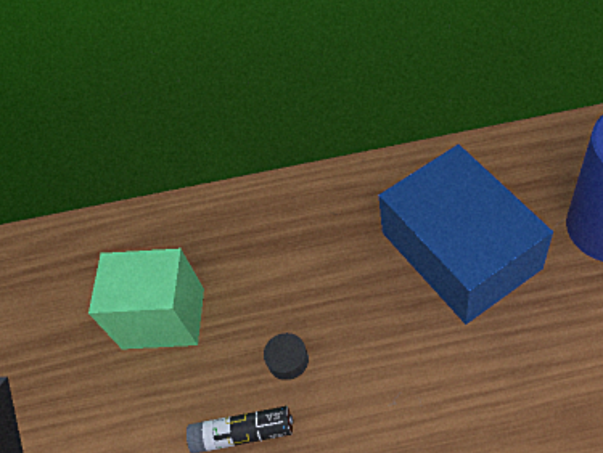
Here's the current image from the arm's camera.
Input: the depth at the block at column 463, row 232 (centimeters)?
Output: 35.3 cm.
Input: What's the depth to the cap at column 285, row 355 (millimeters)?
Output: 361 mm.
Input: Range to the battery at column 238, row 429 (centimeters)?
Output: 34.1 cm.
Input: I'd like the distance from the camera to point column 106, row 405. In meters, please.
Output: 0.374 m.
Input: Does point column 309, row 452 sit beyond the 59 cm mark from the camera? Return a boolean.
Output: False
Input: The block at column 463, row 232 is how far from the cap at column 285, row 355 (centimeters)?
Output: 11.2 cm.
